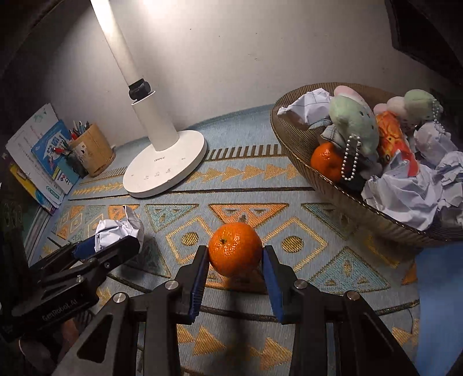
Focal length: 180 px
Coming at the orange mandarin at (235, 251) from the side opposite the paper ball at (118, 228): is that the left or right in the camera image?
Right.
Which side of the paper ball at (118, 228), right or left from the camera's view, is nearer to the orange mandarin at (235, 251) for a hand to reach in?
Right.
